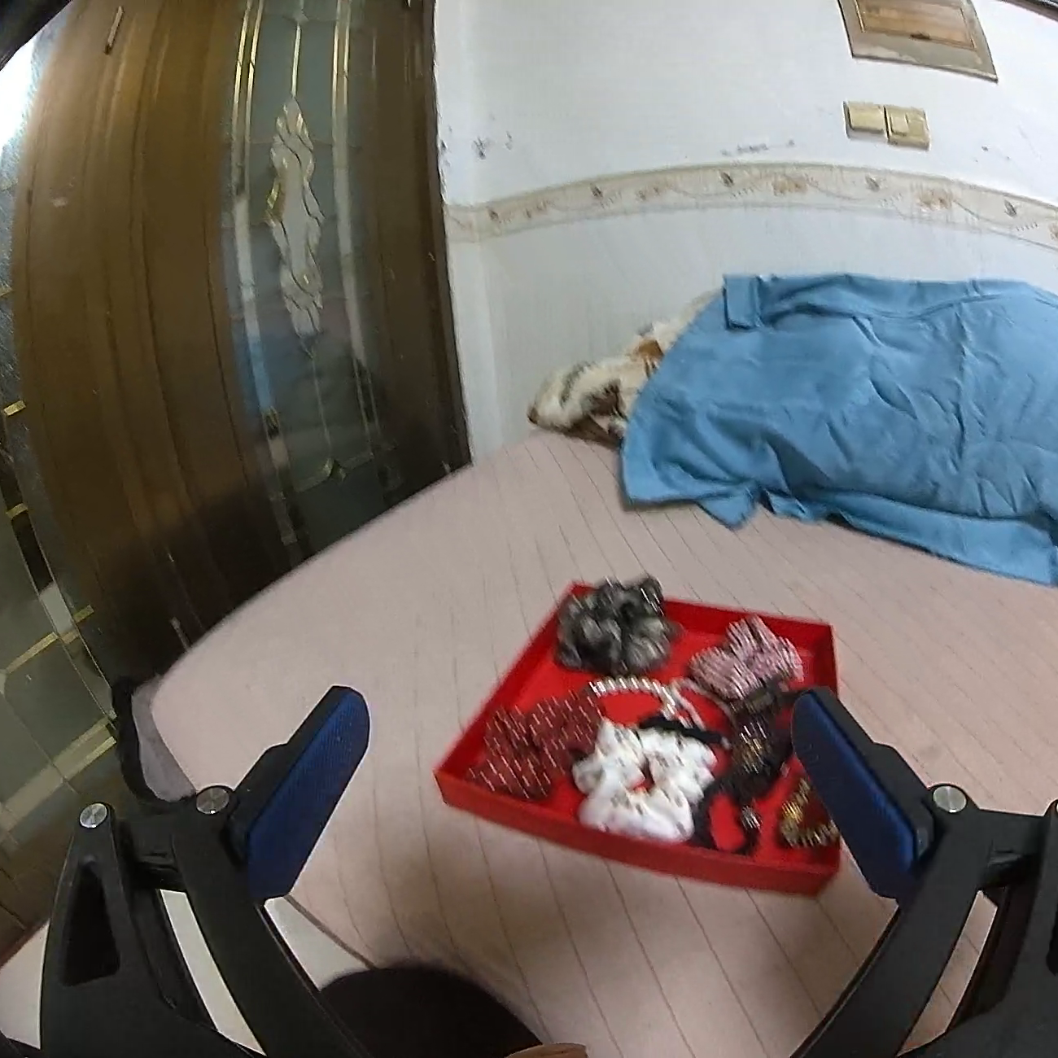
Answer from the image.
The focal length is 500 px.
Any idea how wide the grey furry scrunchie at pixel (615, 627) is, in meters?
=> 0.097 m
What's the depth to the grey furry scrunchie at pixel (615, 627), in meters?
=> 0.376 m
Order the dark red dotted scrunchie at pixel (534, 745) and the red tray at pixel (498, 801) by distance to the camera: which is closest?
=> The red tray
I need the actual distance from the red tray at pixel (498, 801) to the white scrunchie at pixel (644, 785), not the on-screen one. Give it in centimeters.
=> 8.5 cm
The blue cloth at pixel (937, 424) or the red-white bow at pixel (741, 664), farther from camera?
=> The blue cloth
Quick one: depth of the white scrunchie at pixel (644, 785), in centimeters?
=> 26.9 cm
